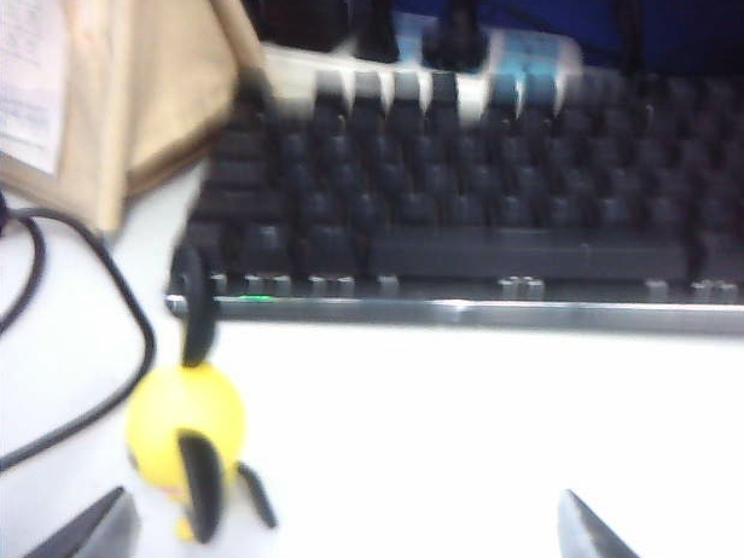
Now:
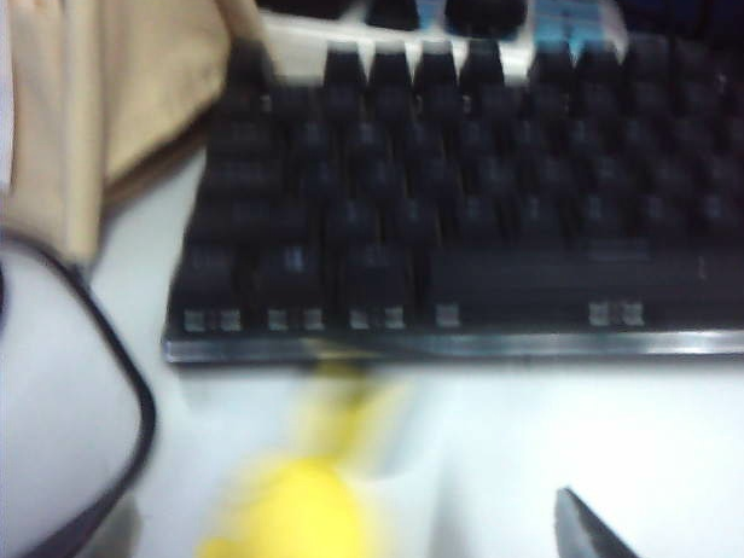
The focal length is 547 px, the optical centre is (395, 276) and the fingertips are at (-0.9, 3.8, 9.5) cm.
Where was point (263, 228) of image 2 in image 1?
[248, 212]
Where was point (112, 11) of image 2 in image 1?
[142, 44]
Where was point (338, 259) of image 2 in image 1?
[304, 235]
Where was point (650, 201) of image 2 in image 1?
[557, 201]
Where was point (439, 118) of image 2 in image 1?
[399, 134]
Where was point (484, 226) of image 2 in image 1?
[422, 216]
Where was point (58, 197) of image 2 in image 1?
[92, 185]
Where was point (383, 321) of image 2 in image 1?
[338, 289]
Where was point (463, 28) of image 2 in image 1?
[434, 61]
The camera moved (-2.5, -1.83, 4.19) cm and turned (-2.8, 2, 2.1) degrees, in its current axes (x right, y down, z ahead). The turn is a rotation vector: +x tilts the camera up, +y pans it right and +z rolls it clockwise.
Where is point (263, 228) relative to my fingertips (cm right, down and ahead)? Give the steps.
Same point in image 1: (248, 212)
Lens distortion: small
Without the rotation = (248, 212) rotated by (2.8, -2, -2.1) degrees = (223, 190)
Parallax in x = 223 - 263 = -40 px
Pixels from centre = 223 - 395 = -172 px
Depth = (focal length * move right - pixels from centre * move ahead) / parallax = (547 * (-2.5) - (-172) * 4.19) / (-40) = (-1367.5 - (-720.68)) / (-40) = -646.82 / (-40) = 16.2 cm
Right of the camera = (x - centre x) * depth / focal length = (263 - 395) * 16.2 / 547 = -3.9 cm
Down from the camera = (y - centre y) * depth / focal length = (228 - 276) * 16.2 / 547 = -1.4 cm
From the fingertips = (right, down, depth) - fingertips = (-3.9, -1.4, 16.2) - (-0.9, 3.8, 9.5) = (-3.0, -5.2, 6.7) cm
Would the fingertips close on that exact spot? no
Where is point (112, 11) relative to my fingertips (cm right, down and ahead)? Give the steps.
Same point in image 1: (142, 44)
Lens distortion: small
Without the rotation = (142, 44) rotated by (2.8, -2, -2.1) degrees = (103, 18)
Parallax in x = 103 - 112 = -9 px, too small to triangulate
Estimated depth: about 16.2 cm
Right of the camera = (x - centre x) * depth / focal length = (112 - 395) * 16.2 / 547 = -8.4 cm
Down from the camera = (y - centre y) * depth / focal length = (11 - 276) * 16.2 / 547 = -7.8 cm
From the fingertips = (right, down, depth) - fingertips = (-8.4, -7.8, 16.2) - (-0.9, 3.8, 9.5) = (-7.5, -11.6, 6.7) cm
Would the fingertips close on that exact spot? no
